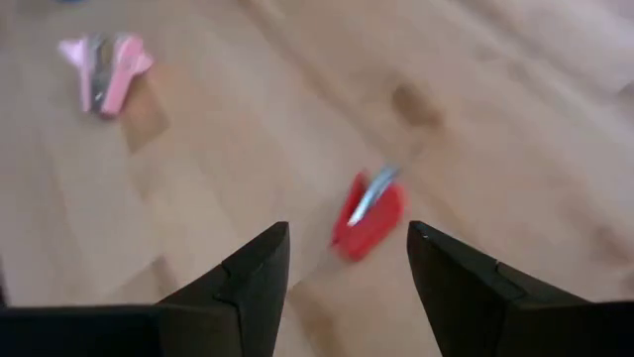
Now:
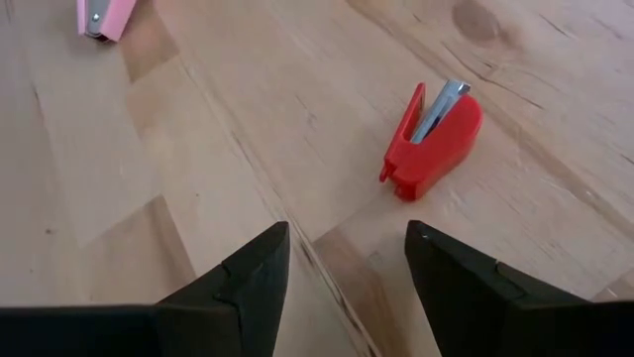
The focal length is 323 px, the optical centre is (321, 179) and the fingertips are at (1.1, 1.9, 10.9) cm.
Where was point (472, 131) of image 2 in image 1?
[400, 208]
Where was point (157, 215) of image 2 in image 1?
[161, 274]
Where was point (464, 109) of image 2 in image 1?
[391, 194]
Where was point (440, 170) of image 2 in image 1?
[377, 237]
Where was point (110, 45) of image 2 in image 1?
[111, 117]
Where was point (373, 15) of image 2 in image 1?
[328, 97]
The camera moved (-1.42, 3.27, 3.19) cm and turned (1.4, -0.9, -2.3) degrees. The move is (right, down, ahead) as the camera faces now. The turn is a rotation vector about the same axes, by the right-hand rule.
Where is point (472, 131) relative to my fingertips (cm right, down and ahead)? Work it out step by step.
Same point in image 1: (400, 208)
Lens distortion: small
Without the rotation = (400, 208) rotated by (-1.4, 0.9, 2.3) degrees = (404, 219)
Parallax in y = 219 - 131 = 88 px
Pixels from centre = 219 - 179 = 40 px
Depth = (focal length * move down - pixels from centre * move ahead) / parallax = (323 * 3.27 - 40 * 3.19) / 88 = (1056.21 - 127.6) / 88 = 928.61 / 88 = 10.6 cm
Right of the camera = (x - centre x) * depth / focal length = (472 - 321) * 10.6 / 323 = 5.0 cm
Down from the camera = (y - centre y) * depth / focal length = (131 - 179) * 10.6 / 323 = -1.6 cm
Offset = (right, down, depth) - fingertips = (5.0, -1.6, 10.6) - (1.1, 1.9, 10.9) = (3.9, -3.5, -0.3) cm
Would closing now pinch that exact spot? no
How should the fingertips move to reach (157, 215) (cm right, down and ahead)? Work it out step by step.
Same point in image 1: (161, 274)
Lens distortion: small
Without the rotation = (161, 274) rotated by (-1.4, 0.9, 2.3) degrees = (162, 275)
Parallax in y = 275 - 215 = 60 px
Pixels from centre = 275 - 179 = 96 px
Depth = (focal length * move down - pixels from centre * move ahead) / parallax = (323 * 3.27 - 96 * 3.19) / 60 = (1056.21 - 306.24) / 60 = 749.97 / 60 = 12.5 cm
Right of the camera = (x - centre x) * depth / focal length = (157 - 321) * 12.5 / 323 = -6.3 cm
Down from the camera = (y - centre y) * depth / focal length = (215 - 179) * 12.5 / 323 = 1.4 cm
Offset = (right, down, depth) - fingertips = (-6.3, 1.4, 12.5) - (1.1, 1.9, 10.9) = (-7.4, -0.5, 1.6) cm
Would closing now pinch that exact spot? no
